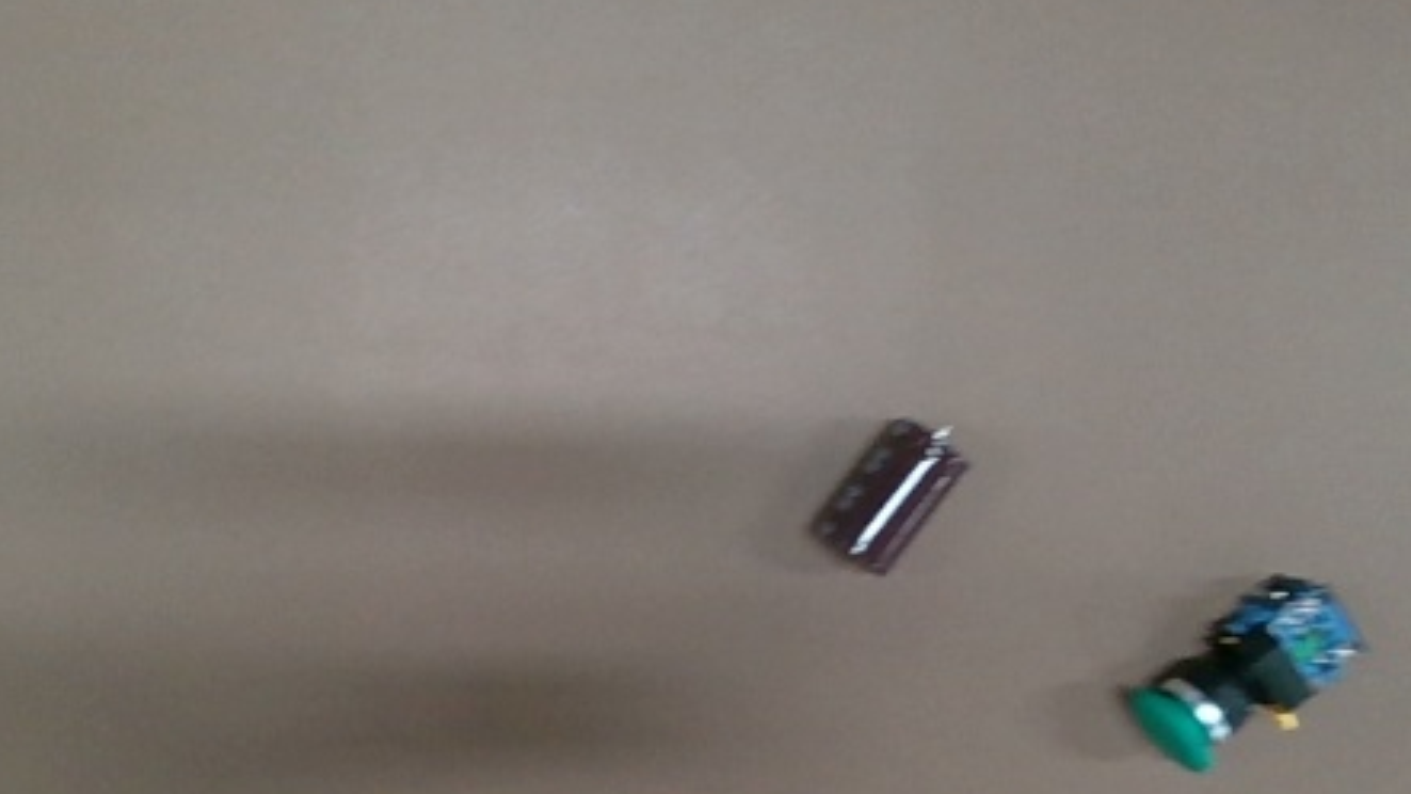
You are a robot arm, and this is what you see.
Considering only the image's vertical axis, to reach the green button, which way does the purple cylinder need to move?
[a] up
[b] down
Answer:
b
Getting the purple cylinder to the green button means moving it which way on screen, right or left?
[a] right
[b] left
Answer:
a
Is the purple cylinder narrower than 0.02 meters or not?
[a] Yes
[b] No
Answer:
b
